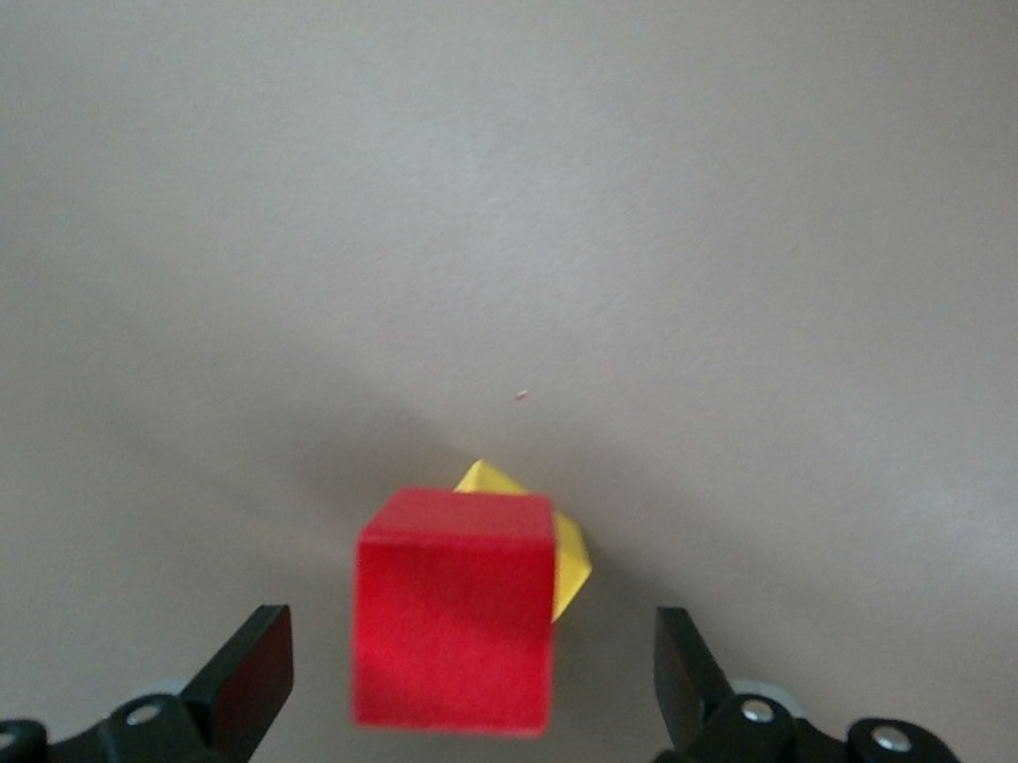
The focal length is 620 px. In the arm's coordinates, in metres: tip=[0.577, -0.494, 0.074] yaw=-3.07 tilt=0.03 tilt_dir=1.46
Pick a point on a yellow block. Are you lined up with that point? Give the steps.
Yellow block: pixel (482, 477)
Going straight down, the gripper lands at: (475, 621)
Offset right in the picture ~ -0.002 m
Offset up in the picture ~ 0.020 m
Picture right, in the arm's axes = (cos(yaw), sin(yaw)) = (cos(-3.07), sin(-3.07)) = (-0.997, -0.072)
Picture up, in the arm's axes = (-sin(yaw), cos(yaw)) = (0.072, -0.997)
Move = offset right * picture right + offset up * picture up = -0.002 * (-0.997, -0.072) + 0.020 * (0.072, -0.997) = (0.003, -0.020) m
Target = tip + move = (0.577, -0.494) + (0.003, -0.020) = (0.580, -0.514) m
Distance to move = sqrt(0.003**2 + (-0.020)**2) = 0.02022 m
Lined up (within 0.02 m)? 0.02022 >= 0.02, so no
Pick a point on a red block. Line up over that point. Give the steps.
Red block: pixel (454, 592)
Going straight down, the gripper lands at: (475, 621)
Offset right in the picture ~ -0.004 m
Offset up in the picture ~ 0.016 m
Picture right, in the arm's axes = (cos(yaw), sin(yaw)) = (cos(-3.07), sin(-3.07)) = (-0.997, -0.072)
Picture up, in the arm's axes = (-sin(yaw), cos(yaw)) = (0.072, -0.997)
Move = offset right * picture right + offset up * picture up = -0.004 * (-0.997, -0.072) + 0.016 * (0.072, -0.997) = (0.005, -0.016) m
Target = tip + move = (0.577, -0.494) + (0.005, -0.016) = (0.582, -0.510) m
Distance to move = sqrt(0.005**2 + (-0.016)**2) = 0.017 m
Already lined up (within 0.02 m)? 0.017 < 0.02, so yes
